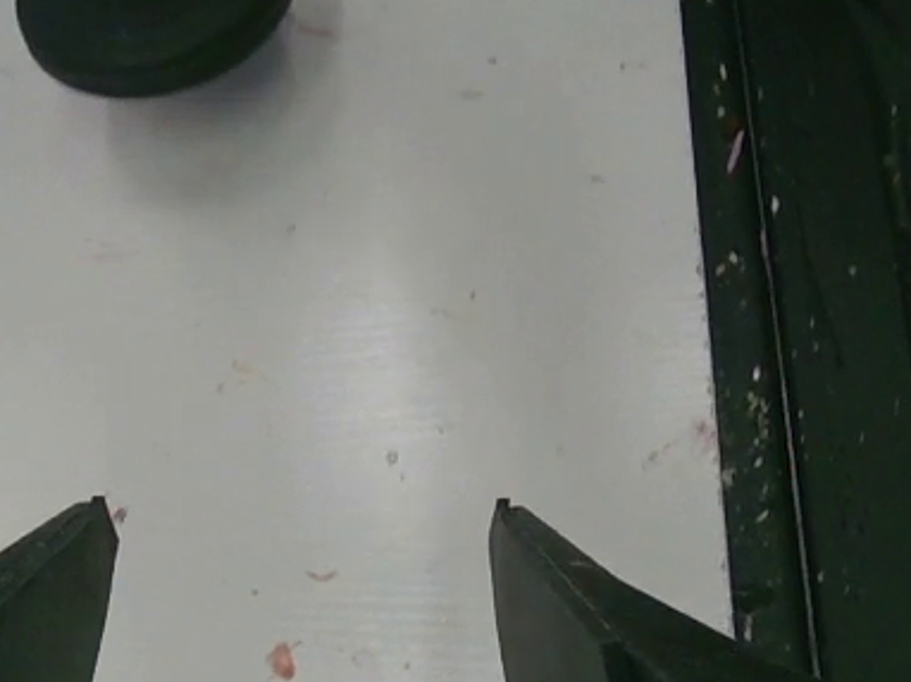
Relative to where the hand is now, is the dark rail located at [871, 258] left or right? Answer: From what I can see, right.
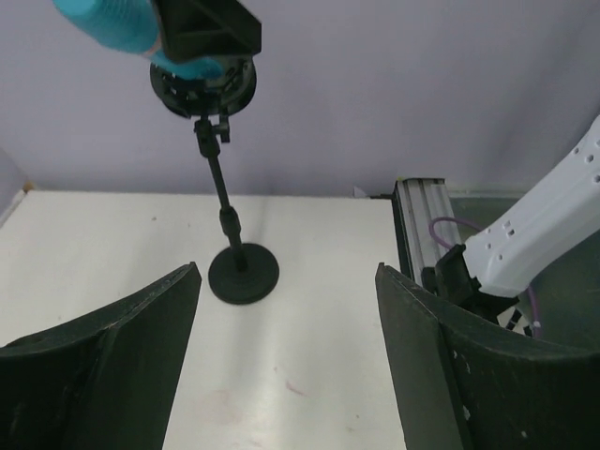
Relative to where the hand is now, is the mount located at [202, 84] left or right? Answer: From what I can see, left.
